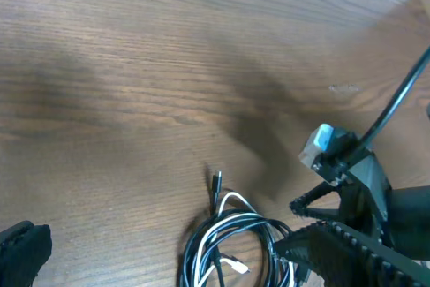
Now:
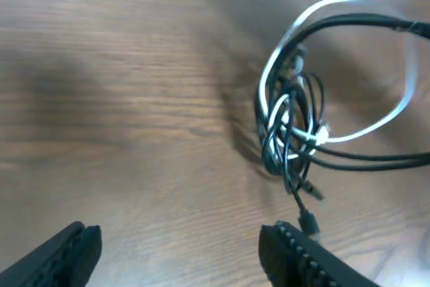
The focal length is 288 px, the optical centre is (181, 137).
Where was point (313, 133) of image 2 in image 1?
moved
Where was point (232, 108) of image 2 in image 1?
[216, 102]
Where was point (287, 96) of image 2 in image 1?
moved
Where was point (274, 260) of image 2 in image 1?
on the gripper
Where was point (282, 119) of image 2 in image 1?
moved
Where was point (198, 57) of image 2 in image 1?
[184, 56]
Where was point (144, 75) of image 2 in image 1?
[136, 68]
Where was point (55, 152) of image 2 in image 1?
[54, 129]
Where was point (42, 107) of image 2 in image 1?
[44, 90]
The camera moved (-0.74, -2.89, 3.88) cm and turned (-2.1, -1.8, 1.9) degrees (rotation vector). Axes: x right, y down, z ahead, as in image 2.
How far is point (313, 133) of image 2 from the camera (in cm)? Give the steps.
Same point in image 1: it moved, so can't triangulate
Depth by eye ≈ 31.5 cm
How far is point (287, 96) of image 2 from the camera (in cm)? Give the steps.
Same point in image 1: it moved, so can't triangulate
Depth by eye ≈ 29.3 cm
